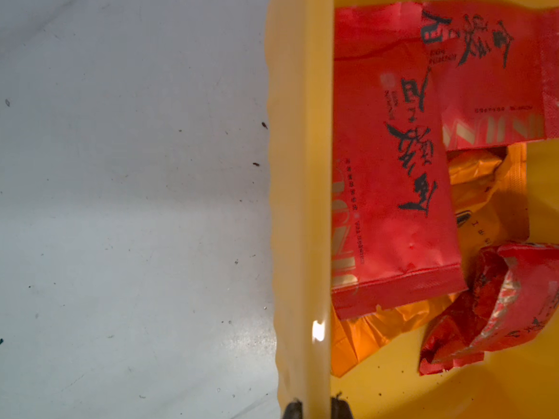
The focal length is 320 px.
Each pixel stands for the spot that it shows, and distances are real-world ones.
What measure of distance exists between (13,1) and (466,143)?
23.0 centimetres

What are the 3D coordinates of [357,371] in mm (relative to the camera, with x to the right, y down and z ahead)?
(51, 100, 201)

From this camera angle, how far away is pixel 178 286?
0.194 meters

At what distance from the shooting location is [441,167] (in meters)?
0.146

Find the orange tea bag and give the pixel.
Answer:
(486, 193)

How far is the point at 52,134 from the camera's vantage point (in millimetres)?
176

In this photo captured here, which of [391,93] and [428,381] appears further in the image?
[428,381]

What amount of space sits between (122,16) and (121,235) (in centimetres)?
10.7

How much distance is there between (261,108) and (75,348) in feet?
0.557

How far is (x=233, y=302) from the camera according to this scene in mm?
199

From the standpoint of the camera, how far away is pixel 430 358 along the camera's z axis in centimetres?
20.3

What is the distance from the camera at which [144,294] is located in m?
0.192

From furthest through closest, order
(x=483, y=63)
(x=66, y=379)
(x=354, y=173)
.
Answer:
1. (x=66, y=379)
2. (x=483, y=63)
3. (x=354, y=173)

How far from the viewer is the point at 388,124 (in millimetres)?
142

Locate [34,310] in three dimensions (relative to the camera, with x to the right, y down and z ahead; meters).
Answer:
(-0.137, 0.054, 0.185)

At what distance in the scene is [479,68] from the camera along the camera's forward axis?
16.0cm

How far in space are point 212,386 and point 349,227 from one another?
141 millimetres

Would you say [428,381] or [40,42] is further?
[428,381]
